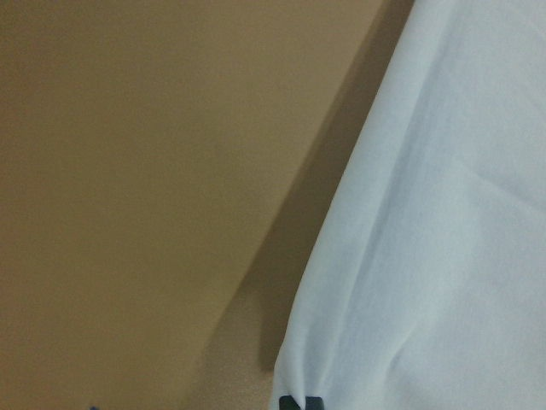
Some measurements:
How much distance separates the camera from pixel (177, 332)? No need to be exact. Tell me briefly.
=> The depth at pixel (177, 332) is 0.18 meters.
Where along the depth axis is pixel (230, 133), counting from the camera? No need to be exact. Tell me briefly.
=> The z-distance from the camera to pixel (230, 133) is 0.18 meters.
Please tell me whether pixel (517, 141) or pixel (46, 200) is farther from the camera. Use a full sentence.
=> Looking at pixel (517, 141) and pixel (46, 200), the one further back is pixel (517, 141).
